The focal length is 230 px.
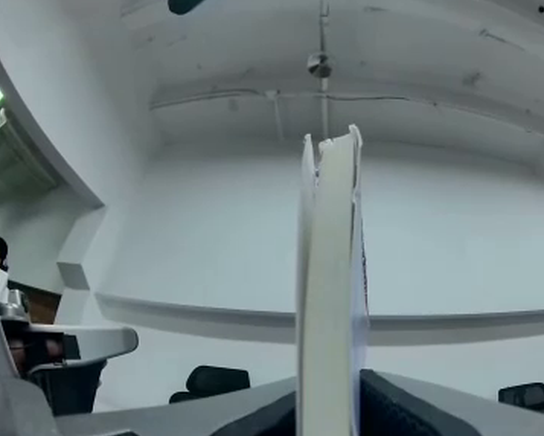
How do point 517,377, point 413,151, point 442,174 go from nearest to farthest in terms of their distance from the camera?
point 517,377, point 442,174, point 413,151

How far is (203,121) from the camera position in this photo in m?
2.33

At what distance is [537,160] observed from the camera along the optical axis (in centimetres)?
142.2

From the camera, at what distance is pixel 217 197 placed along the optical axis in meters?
1.93

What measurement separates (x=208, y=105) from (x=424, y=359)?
8.706ft

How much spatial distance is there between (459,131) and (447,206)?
882mm

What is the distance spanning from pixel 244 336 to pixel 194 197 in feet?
3.90

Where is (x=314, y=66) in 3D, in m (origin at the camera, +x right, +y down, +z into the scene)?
(0.224, -1.030, 1.453)

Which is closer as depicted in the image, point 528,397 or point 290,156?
point 528,397

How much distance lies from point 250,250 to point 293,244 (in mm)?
282

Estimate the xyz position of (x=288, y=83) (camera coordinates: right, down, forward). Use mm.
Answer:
(87, -1170, 1943)

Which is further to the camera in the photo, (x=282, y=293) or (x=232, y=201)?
(x=232, y=201)

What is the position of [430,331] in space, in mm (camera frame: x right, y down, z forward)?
(911, 673, 1032)

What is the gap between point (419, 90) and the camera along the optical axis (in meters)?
1.69

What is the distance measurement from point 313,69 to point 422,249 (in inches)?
56.03

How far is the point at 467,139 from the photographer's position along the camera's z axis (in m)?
1.67

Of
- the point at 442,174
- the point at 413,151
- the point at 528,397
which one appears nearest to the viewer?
the point at 528,397

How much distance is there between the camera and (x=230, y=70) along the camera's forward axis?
6.863 ft

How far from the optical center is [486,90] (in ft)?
4.69

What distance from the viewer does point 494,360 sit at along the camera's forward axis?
30.71 inches

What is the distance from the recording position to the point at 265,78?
2058 millimetres

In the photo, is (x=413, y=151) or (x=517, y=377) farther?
(x=413, y=151)

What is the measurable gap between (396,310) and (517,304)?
871mm
